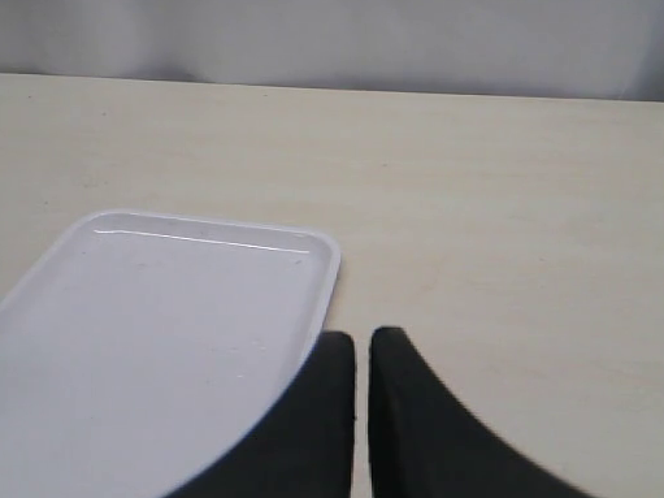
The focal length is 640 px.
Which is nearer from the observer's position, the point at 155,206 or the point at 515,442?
the point at 515,442

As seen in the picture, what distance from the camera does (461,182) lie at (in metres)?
0.54

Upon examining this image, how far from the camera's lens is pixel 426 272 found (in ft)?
1.46

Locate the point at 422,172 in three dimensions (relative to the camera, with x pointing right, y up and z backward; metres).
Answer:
(0.079, 0.067, -0.554)

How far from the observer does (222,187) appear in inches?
20.90

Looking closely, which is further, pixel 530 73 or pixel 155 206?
pixel 530 73

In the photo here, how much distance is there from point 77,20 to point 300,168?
33.3 cm

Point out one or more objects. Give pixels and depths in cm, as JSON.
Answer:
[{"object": "desk", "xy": [549, 200], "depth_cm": 51.6}]

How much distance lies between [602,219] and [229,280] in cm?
28.9

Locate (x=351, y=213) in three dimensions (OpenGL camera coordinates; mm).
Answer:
(15, 28, -500)

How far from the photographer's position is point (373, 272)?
0.44 m

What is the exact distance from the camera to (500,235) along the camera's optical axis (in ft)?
1.57

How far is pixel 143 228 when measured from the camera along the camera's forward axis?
477mm

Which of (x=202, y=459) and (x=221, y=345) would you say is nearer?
(x=202, y=459)

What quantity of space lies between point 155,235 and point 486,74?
1.343 feet

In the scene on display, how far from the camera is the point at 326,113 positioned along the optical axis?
0.65 m

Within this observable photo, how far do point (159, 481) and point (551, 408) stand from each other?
20.8 centimetres

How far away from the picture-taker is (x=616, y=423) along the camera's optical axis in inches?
13.60
